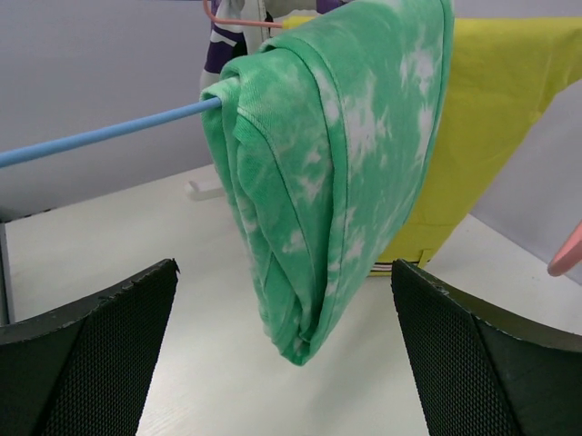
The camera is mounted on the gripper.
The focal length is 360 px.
Between the spot at pixel (119,331) and the spot at pixel (335,72), the greater distance from the camera belongs to the spot at pixel (335,72).
Measured from the camera, the spot at pixel (207,311) is 19 inches away.
Of the spot at pixel (275,162) and the spot at pixel (1,285), the one in front from the camera's view is the spot at pixel (275,162).
